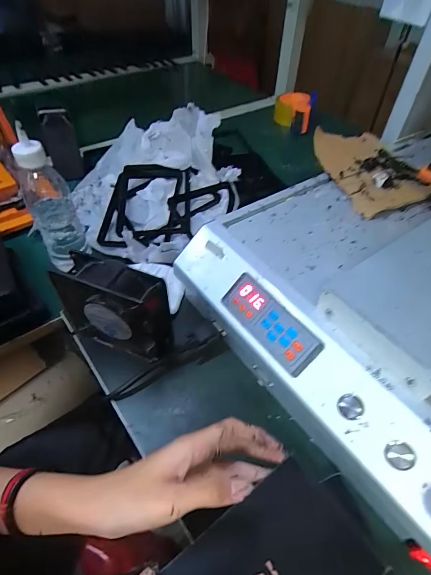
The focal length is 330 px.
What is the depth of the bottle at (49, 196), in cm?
44.5
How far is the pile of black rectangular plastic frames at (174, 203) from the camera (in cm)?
57.3
